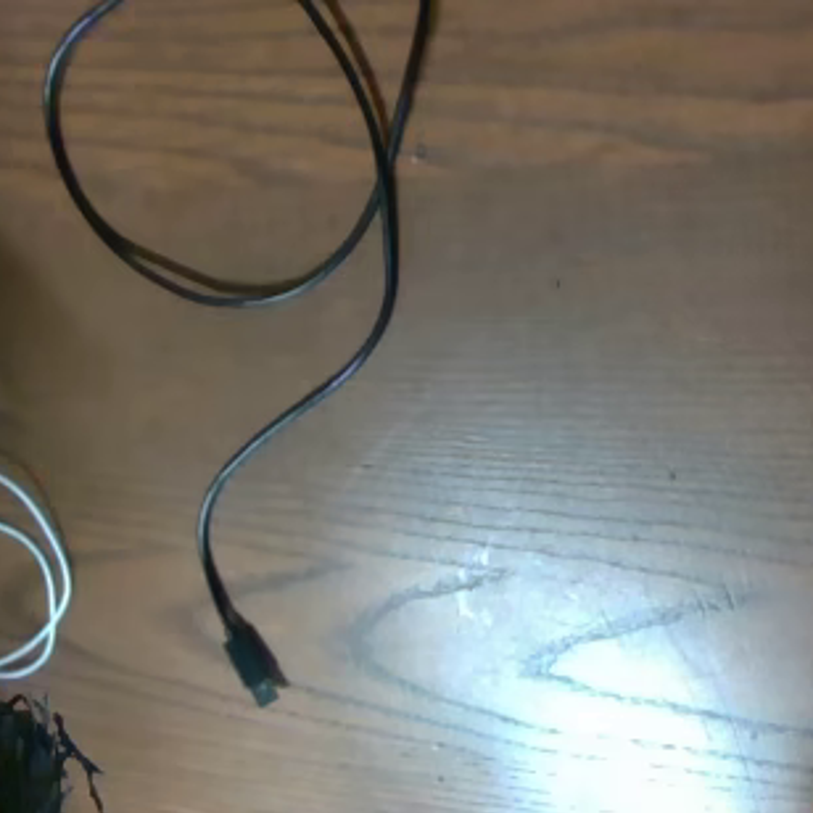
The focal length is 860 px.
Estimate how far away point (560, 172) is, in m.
0.35
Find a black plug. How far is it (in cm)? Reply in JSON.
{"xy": [246, 648], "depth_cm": 44.3}
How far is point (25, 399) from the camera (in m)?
0.45
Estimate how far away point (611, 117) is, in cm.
34.3
